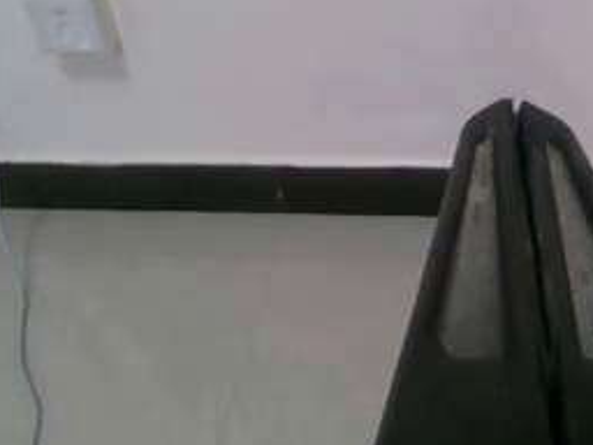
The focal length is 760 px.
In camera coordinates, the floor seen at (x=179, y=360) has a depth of 900 millimeters.
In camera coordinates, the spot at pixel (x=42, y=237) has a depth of 1052 millimeters.
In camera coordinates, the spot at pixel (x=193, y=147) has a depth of 981 millimeters.
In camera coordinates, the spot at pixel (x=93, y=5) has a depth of 849 millimeters.
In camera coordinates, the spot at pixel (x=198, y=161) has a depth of 993 millimeters.
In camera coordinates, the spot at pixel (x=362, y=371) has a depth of 853 millimeters.
